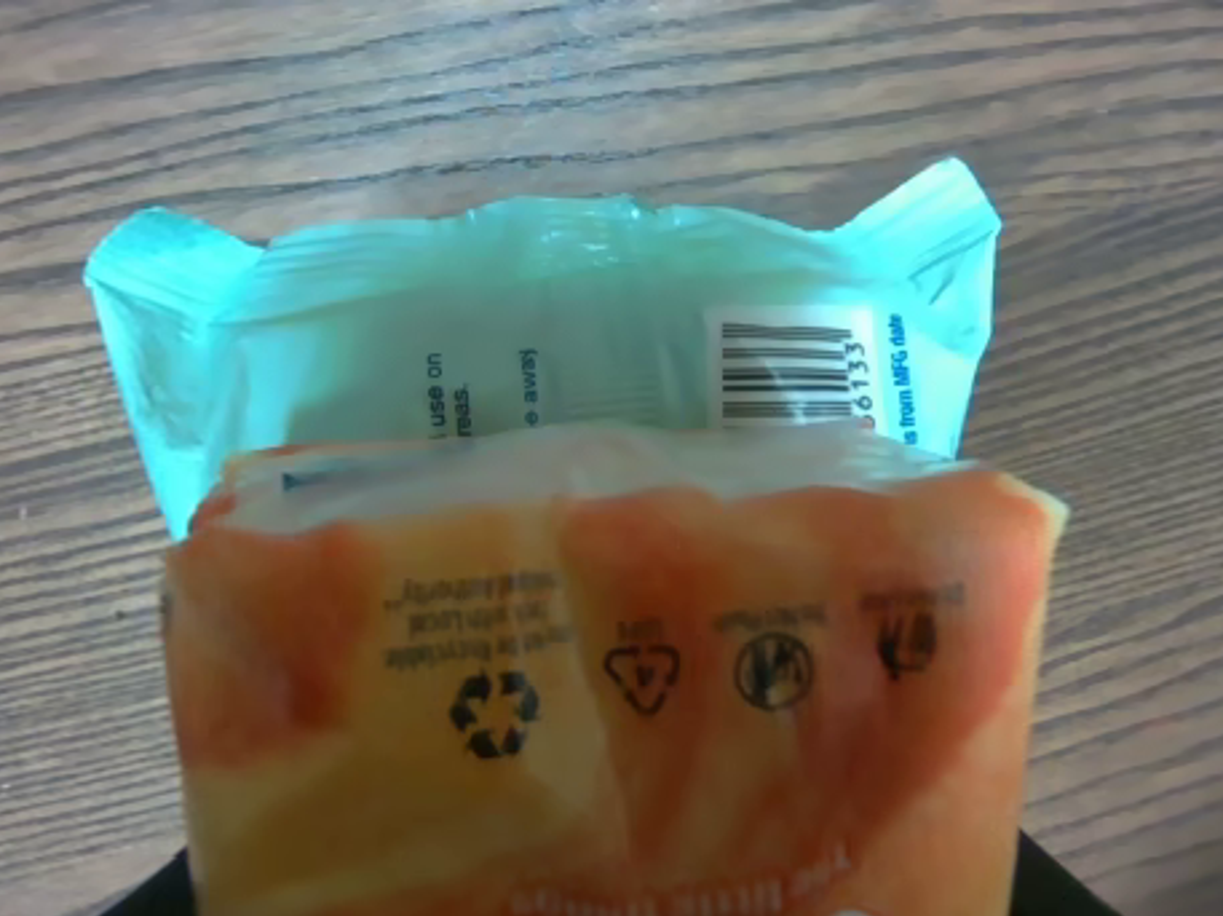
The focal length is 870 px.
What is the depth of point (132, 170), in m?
0.160
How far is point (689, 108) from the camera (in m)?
0.167
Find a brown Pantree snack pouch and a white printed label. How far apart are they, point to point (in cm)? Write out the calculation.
Brown Pantree snack pouch: pixel (603, 670), depth ~ 6.2 cm
White printed label: pixel (798, 362), depth ~ 8.3 cm
Difference in the image plane ~ 3.1 cm
Depth difference = 8.3 - 6.2 = 2.1 cm
Total distance = sqrt(difference in the image plane**2 + depth difference**2) = sqrt(3.1**2 + 2.1**2) = 3.7 cm
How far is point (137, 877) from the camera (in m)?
0.196
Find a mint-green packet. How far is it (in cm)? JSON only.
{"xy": [525, 312], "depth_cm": 8.6}
